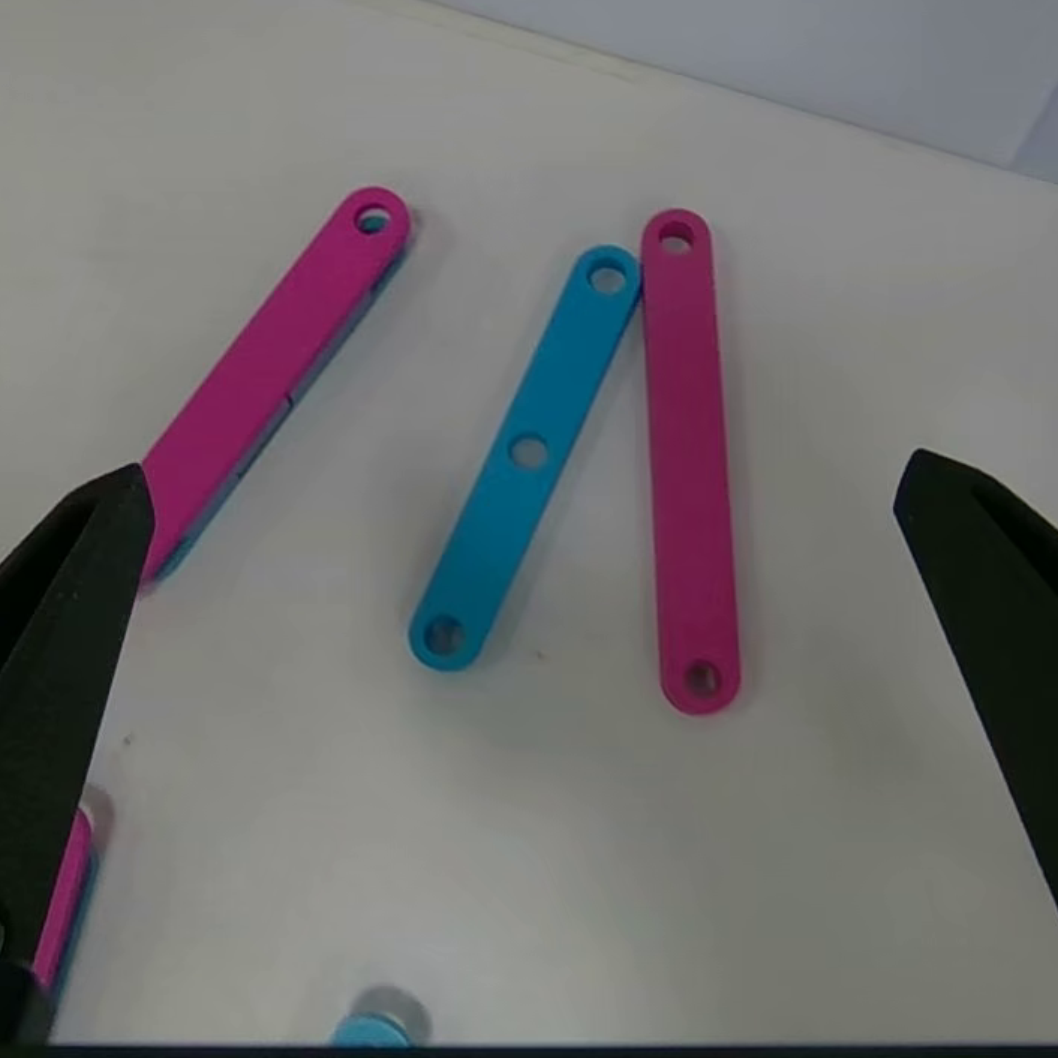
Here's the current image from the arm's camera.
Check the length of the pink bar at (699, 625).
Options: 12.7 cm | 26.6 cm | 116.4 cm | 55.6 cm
12.7 cm

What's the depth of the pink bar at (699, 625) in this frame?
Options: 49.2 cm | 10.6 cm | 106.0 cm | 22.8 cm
22.8 cm

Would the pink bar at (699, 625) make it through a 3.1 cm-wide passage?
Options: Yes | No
Yes

